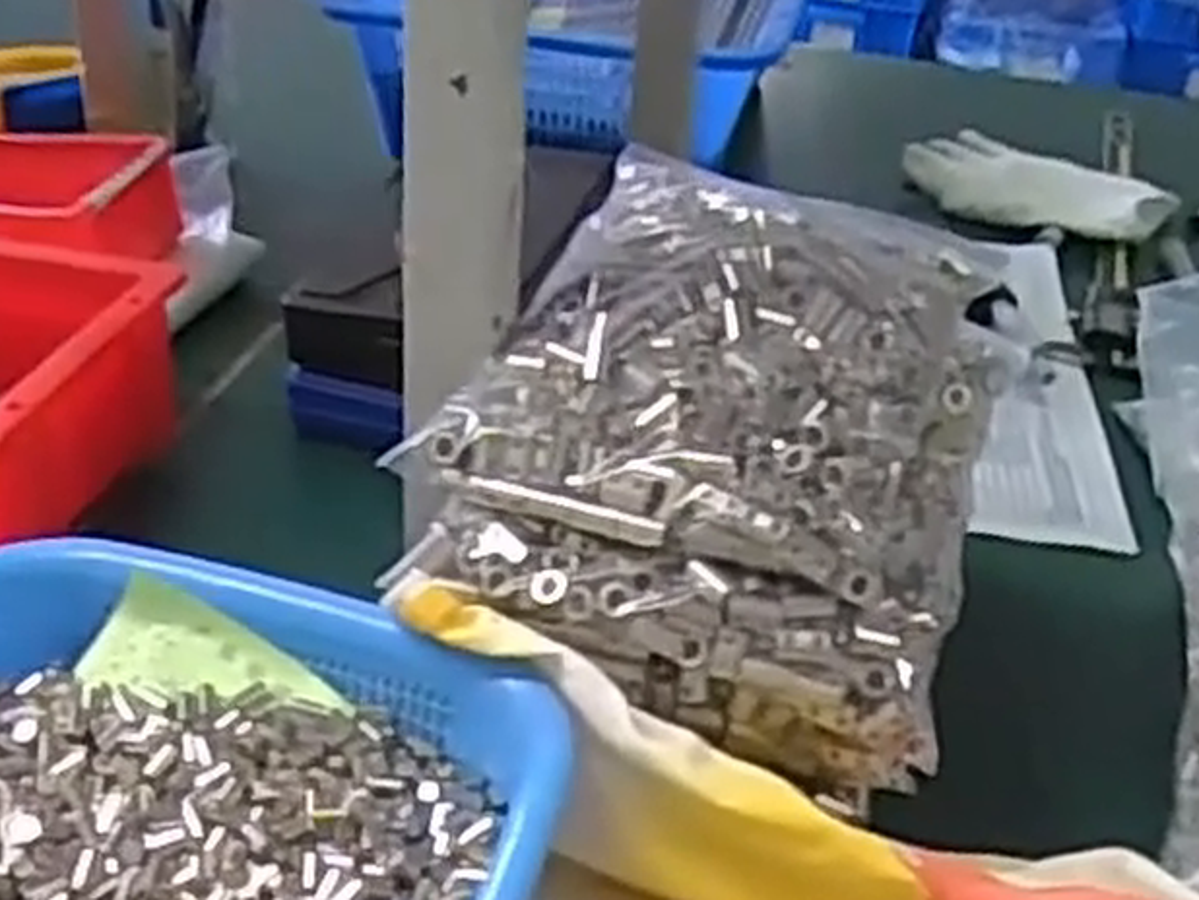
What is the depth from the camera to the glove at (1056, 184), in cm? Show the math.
Edge pixels: (902, 149), (1162, 224)
Actual size across the view ~ 16.8 cm
Apparent size = sqrt((1162 - 902)**2 + (224 - 149)**2) = 271 px
Focal length ~ 1550 px
Distance = focal length * actual size / apparent size = 1550 * 16.8 / 271 = 96.1 cm
